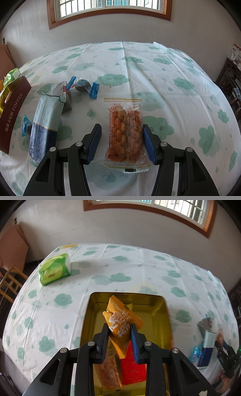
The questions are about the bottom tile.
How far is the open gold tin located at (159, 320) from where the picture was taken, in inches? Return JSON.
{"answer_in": 8.6}
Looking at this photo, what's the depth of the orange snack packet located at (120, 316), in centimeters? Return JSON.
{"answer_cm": 10.7}
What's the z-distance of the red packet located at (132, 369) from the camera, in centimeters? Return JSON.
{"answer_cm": 15.3}
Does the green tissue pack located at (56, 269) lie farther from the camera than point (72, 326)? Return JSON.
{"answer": true}
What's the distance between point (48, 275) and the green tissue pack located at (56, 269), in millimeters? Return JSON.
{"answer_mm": 38}
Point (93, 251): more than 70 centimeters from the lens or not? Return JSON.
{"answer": false}
